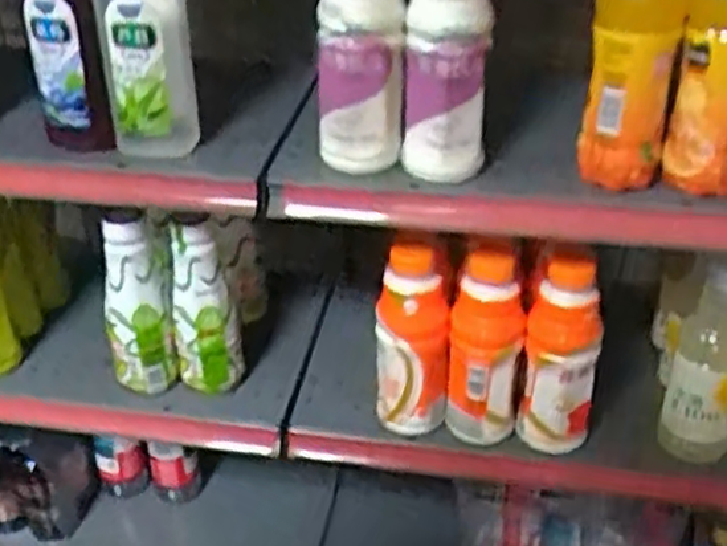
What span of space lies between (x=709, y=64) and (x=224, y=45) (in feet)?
1.674

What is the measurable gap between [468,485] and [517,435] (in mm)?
264

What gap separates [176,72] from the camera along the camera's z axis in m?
0.768

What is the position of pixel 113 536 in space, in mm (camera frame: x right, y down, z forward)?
(-345, 362, 1245)

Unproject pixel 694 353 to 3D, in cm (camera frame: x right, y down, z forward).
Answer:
(31.0, 7.5, 86.0)

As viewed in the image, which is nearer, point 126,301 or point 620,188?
point 620,188

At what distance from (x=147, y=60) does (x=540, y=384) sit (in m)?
0.450

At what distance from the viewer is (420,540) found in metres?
1.155

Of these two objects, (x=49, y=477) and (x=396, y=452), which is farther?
(x=49, y=477)

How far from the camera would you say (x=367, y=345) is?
3.381ft

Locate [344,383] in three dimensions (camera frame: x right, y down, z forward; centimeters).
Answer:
(-2.2, 13.2, 108.4)

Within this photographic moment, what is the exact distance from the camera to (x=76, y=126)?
0.808 metres

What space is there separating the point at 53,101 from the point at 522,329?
0.459 m

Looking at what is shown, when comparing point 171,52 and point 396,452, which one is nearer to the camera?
point 171,52

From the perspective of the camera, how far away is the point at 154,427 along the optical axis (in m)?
0.934

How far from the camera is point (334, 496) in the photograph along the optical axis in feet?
3.982

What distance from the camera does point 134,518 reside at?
1259 mm

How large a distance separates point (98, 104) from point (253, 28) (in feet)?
0.693

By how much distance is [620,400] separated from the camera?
0.991 m

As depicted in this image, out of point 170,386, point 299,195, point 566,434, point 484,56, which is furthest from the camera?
point 170,386

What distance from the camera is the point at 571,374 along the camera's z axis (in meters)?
0.819

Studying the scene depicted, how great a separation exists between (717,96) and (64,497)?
93.1 centimetres

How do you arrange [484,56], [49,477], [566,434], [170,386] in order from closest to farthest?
[484,56], [566,434], [170,386], [49,477]
